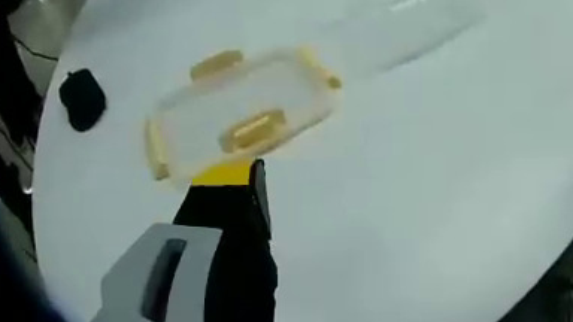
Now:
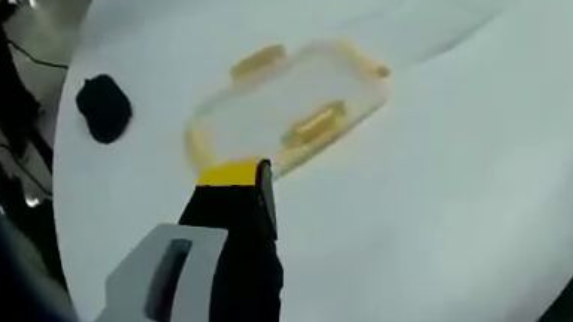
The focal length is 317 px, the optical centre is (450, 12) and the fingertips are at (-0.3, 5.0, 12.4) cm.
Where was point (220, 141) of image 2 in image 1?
[176, 137]
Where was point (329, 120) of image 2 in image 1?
[265, 127]
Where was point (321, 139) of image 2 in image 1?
[259, 145]
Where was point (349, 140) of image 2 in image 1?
[292, 146]
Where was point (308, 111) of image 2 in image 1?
[248, 116]
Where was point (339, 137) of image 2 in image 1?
[280, 144]
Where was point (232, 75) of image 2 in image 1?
[191, 75]
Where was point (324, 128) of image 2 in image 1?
[261, 135]
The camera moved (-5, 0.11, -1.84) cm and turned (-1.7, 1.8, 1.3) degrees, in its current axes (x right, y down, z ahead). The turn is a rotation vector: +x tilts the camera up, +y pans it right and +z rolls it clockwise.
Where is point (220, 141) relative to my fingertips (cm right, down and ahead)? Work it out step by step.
In image 1: (176, 137)
Lens distortion: too large to triangulate
Depth ~ 19.5 cm
Right of the camera ~ -19.2 cm
Down from the camera ~ 10.7 cm
Offset = (right, down, depth) - fingertips = (-19.2, 10.7, 19.5) - (-0.3, 5.0, 12.4) = (-18.9, 5.7, 7.1) cm
Would the fingertips close on that exact spot? no
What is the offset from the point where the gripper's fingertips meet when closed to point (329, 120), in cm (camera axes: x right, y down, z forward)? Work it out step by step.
In image 1: (265, 127)
Lens distortion: too large to triangulate
Depth ~ 22.0 cm
Right of the camera ~ -9.3 cm
Down from the camera ~ 8.2 cm
Offset = (right, down, depth) - fingertips = (-9.3, 8.2, 22.0) - (-0.3, 5.0, 12.4) = (-9.0, 3.2, 9.6) cm
Would the fingertips close on that exact spot? no
